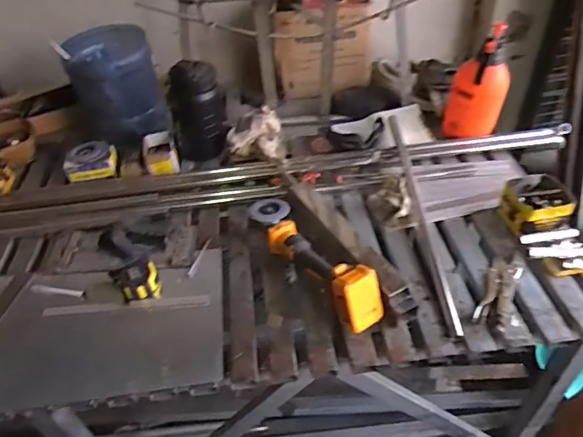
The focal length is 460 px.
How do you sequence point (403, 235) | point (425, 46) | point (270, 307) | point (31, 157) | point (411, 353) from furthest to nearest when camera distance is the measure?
1. point (425, 46)
2. point (31, 157)
3. point (403, 235)
4. point (270, 307)
5. point (411, 353)

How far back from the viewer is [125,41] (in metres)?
1.326

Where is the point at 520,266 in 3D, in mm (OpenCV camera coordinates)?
(495, 104, 993)

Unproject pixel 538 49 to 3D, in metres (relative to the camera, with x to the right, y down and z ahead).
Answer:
(0.878, -0.601, 1.635)

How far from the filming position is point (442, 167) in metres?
1.274

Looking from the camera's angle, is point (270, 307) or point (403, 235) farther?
point (403, 235)

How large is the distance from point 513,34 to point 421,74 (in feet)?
1.319

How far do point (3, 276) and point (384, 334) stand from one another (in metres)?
0.903

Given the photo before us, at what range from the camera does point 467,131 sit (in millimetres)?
1352

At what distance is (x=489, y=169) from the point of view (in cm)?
125.2

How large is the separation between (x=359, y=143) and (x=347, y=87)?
1.148 feet

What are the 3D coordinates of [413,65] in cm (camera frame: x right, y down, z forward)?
(39.2, -49.5, 148.1)

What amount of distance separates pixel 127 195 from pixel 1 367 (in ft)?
1.636

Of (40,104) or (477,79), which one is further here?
(40,104)

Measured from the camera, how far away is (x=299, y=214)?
1118mm

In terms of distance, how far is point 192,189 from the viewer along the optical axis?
126.4 cm

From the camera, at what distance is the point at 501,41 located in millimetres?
1179

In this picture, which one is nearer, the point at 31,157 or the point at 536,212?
the point at 536,212

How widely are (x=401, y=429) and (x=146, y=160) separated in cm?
111.2

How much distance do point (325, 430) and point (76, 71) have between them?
1.300m

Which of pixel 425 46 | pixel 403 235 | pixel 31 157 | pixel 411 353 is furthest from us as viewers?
pixel 425 46

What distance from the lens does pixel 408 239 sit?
1117 mm

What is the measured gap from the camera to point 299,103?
1.615m
